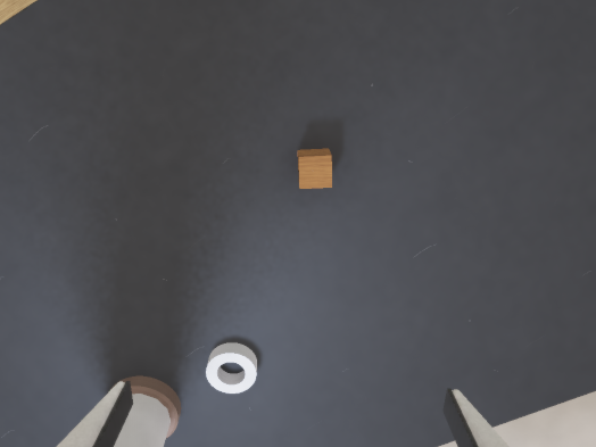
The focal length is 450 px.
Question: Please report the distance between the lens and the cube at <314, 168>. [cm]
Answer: Looks like 40.5 centimetres.

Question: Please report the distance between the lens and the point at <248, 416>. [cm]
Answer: Looks like 54.4 centimetres.

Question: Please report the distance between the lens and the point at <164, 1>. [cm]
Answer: Looks like 38.0 centimetres.

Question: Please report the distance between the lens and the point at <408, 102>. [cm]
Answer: Looks like 41.6 centimetres.

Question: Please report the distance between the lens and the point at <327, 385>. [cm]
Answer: Looks like 52.9 centimetres.

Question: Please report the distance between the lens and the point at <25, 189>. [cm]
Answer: Looks like 43.3 centimetres.

